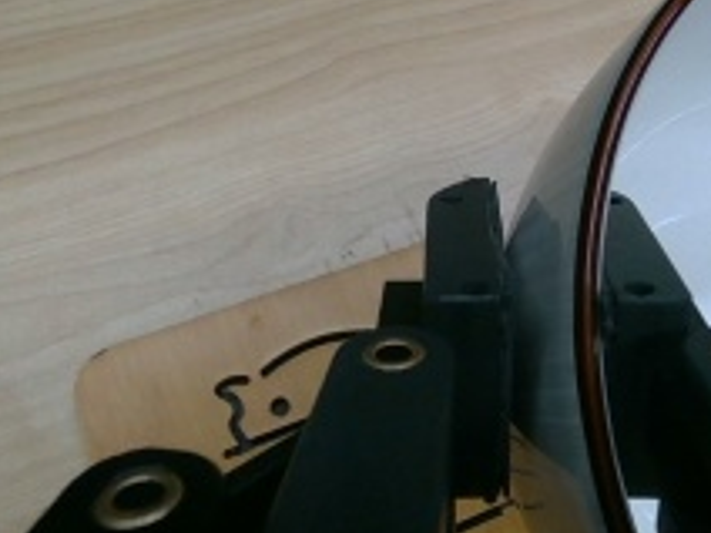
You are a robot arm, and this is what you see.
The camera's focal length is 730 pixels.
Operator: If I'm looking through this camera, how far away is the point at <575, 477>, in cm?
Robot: 8.0 cm
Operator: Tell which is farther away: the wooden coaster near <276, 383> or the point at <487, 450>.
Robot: the wooden coaster near <276, 383>
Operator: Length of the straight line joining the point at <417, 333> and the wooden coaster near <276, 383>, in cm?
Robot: 15.2 cm
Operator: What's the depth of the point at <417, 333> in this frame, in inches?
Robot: 3.2 in
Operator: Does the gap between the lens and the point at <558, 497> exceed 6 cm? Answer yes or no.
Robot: yes
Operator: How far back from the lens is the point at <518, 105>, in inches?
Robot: 10.6 in
